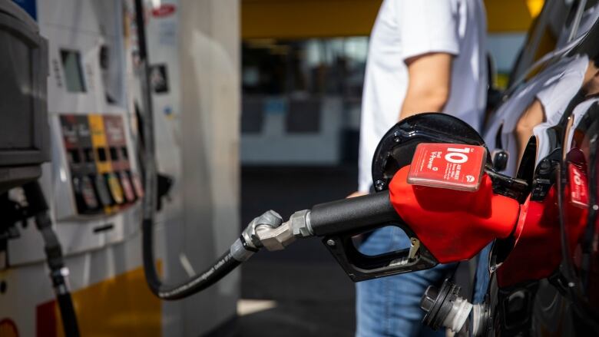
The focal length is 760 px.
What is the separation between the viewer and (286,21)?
10172 millimetres

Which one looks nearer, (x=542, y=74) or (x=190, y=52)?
(x=542, y=74)

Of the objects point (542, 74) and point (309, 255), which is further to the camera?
point (309, 255)

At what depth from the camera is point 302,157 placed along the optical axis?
16.8 meters

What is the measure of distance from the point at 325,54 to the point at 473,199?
1590 cm

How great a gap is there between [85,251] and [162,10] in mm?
1418

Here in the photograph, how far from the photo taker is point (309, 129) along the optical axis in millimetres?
16547

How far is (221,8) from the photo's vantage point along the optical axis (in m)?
4.36

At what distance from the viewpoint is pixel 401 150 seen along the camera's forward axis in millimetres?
1203

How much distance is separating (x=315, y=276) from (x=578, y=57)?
207 inches

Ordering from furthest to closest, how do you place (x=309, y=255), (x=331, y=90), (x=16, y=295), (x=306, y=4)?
1. (x=331, y=90)
2. (x=306, y=4)
3. (x=309, y=255)
4. (x=16, y=295)

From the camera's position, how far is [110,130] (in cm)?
302

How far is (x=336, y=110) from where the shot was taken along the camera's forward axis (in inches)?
648

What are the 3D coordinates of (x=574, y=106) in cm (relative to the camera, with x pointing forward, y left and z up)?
(111, -40, 9)

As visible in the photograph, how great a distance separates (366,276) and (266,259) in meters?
5.94

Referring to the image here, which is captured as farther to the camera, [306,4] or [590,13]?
[306,4]

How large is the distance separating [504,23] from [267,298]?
17.2 ft

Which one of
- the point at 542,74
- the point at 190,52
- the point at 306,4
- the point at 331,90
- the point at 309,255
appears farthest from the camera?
the point at 331,90

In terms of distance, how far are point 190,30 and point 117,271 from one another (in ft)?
4.53

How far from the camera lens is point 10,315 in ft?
8.07

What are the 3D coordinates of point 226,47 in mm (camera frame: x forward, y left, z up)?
(4426, 424, 704)

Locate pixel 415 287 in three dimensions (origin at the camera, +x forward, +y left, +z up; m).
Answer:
(2.02, -0.31, -0.32)

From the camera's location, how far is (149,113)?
3104mm
